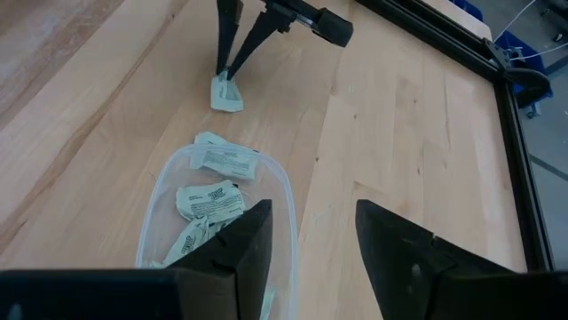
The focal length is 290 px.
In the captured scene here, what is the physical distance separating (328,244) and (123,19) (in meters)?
0.29

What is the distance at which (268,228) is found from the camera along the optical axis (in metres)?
0.09

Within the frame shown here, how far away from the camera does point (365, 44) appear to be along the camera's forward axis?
409 millimetres

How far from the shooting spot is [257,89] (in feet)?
0.99

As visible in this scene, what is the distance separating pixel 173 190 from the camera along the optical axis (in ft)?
0.75

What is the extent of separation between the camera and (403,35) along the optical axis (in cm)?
46.1

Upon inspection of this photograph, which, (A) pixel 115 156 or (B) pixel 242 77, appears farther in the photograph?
(B) pixel 242 77

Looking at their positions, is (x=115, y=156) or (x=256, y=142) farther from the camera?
(x=256, y=142)

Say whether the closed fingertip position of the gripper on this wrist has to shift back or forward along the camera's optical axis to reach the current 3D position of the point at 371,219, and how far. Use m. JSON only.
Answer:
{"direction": "back", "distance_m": 0.020}

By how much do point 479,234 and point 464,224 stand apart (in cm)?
2.4

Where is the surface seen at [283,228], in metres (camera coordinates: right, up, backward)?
(-0.002, -0.058, -0.249)

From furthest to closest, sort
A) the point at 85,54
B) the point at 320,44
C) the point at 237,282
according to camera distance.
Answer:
the point at 320,44 > the point at 85,54 > the point at 237,282

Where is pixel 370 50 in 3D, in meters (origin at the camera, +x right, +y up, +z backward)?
(0.121, 0.159, -0.408)

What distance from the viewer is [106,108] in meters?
0.23

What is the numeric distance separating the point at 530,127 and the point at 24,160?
3015 mm

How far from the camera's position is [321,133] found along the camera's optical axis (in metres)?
0.31

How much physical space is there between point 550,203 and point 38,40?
109.70 inches

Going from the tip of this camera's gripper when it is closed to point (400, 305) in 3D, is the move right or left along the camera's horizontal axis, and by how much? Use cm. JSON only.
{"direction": "right", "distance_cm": 1.9}

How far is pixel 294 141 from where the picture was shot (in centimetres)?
29.1

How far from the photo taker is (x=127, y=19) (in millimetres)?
275

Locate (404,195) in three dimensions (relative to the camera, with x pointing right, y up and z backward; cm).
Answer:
(13.3, -3.7, -32.0)

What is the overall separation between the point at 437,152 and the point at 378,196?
131 mm

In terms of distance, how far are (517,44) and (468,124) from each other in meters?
2.70

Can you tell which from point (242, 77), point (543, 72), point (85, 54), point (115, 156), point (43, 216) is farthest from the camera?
point (543, 72)

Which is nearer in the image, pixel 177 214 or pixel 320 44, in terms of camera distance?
pixel 177 214

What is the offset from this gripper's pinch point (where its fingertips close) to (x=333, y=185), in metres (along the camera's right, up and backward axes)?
(0.037, -0.005, -0.179)

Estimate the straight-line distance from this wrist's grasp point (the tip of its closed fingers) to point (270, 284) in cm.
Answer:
14.3
